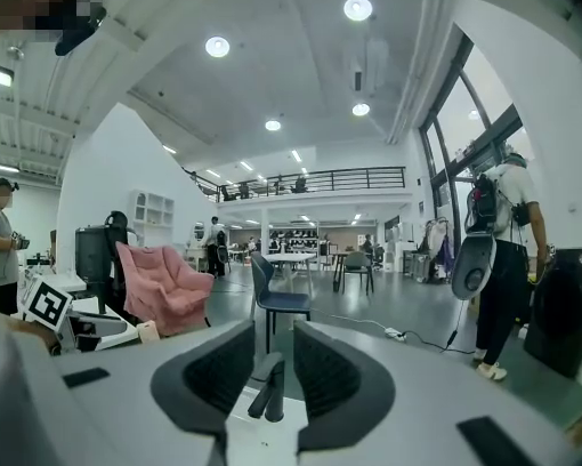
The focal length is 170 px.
[request] The spot at (132,175) and the spot at (219,262): distance (feet)?
[reply] about 9.3 feet
[request] Measure how far the spot at (194,215) and the spot at (139,216) are from each other. Give it in feet.
[reply] about 5.6 feet
[request] Which of these is closer to the viewer: the spot at (410,327) or the spot at (194,215)?
[reply] the spot at (410,327)
[request] depth from camera for the spot at (161,214)
Give it in feet.
[reply] about 10.0 feet
[request] Between the spot at (161,214) and the spot at (349,158), how far is it (feet)?
[reply] about 20.7 feet
[request] How far is the spot at (349,158) beyond the spot at (219,262) as seen from the camera (feet)?
[reply] about 6.5 feet
[request] Tell me the distance between the camera and the spot at (139,216). Give it in feet.
[reply] about 8.4 feet
